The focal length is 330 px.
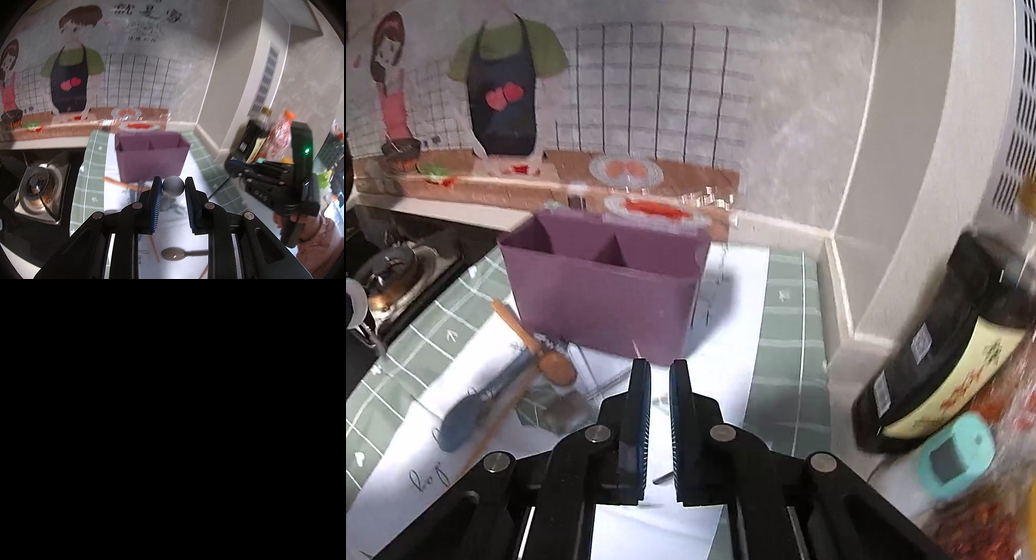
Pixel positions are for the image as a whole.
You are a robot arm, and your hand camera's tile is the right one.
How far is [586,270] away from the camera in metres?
0.26

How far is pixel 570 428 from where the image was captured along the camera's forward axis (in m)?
0.25

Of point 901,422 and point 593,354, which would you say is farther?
point 593,354

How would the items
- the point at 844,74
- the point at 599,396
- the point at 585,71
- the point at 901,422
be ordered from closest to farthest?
the point at 901,422, the point at 599,396, the point at 844,74, the point at 585,71

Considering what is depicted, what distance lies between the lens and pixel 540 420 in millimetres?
251

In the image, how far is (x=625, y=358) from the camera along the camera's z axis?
31.4 centimetres

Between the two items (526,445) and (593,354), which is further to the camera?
(593,354)

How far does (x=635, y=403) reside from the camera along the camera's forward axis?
9.1 centimetres

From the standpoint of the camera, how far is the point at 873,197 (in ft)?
1.01

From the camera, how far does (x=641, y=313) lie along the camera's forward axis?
27.1 cm

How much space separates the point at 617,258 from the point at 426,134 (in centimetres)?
58.5

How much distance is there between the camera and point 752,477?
6.4cm

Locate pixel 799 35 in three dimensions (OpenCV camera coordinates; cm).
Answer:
(13.7, -29.0, 29.7)

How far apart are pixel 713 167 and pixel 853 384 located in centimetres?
32.3

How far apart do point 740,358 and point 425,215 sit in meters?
0.65

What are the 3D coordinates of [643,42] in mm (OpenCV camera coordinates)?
(-54, -306, 340)

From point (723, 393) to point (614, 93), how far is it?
39.9 cm

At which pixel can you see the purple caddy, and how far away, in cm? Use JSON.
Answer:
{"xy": [604, 289], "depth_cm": 26.3}
